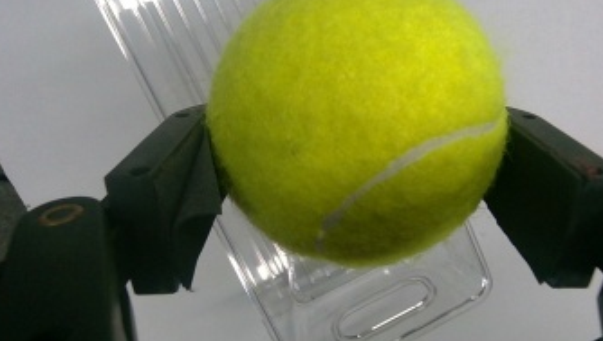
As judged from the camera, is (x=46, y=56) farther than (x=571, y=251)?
Yes

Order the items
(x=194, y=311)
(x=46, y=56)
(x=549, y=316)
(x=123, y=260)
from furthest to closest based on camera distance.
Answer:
(x=549, y=316)
(x=194, y=311)
(x=46, y=56)
(x=123, y=260)

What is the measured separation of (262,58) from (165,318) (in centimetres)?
22.1

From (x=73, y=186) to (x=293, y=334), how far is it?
0.156 metres

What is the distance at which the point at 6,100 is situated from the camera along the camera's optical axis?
221 mm

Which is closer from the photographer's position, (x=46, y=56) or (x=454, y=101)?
(x=454, y=101)

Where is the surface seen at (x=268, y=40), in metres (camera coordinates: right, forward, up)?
(-0.005, 0.064, 0.021)

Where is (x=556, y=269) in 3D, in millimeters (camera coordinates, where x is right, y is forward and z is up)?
(52, 76, -20)

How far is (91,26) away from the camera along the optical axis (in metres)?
0.218

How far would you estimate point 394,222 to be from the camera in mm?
65

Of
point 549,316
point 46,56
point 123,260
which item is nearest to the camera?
point 123,260

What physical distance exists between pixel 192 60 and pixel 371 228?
0.188m

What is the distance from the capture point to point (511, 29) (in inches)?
9.18

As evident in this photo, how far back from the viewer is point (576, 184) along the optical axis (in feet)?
0.225

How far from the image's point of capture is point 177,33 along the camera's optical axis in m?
0.221

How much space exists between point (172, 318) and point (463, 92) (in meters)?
0.233

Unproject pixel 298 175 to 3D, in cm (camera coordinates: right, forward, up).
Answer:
(0.0, 6.3, -0.1)

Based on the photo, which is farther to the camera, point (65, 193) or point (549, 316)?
point (549, 316)

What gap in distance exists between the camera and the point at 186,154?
87 mm

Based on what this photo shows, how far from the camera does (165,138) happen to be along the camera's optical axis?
0.090 metres

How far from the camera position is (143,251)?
7.9 centimetres

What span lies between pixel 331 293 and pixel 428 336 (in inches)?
2.96

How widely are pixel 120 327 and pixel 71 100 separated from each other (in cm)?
20.4
